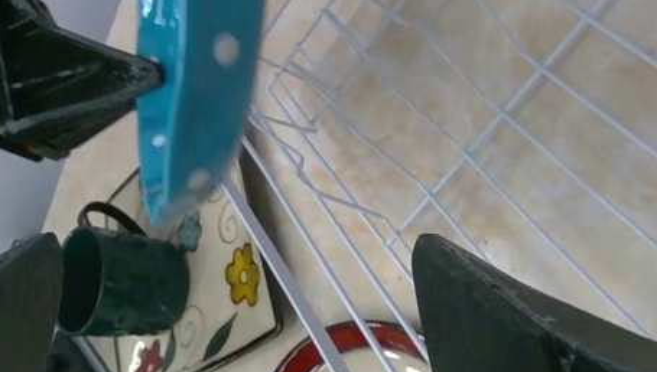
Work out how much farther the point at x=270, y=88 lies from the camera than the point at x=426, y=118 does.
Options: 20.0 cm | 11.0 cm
11.0 cm

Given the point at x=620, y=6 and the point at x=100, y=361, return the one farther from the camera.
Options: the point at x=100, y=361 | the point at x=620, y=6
the point at x=100, y=361

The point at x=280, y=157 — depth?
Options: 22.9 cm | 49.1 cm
49.1 cm

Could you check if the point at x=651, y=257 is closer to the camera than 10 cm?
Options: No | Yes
No

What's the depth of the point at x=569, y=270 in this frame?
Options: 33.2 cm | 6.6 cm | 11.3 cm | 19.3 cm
33.2 cm

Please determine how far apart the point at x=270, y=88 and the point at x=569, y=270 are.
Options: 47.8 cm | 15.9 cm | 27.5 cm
27.5 cm

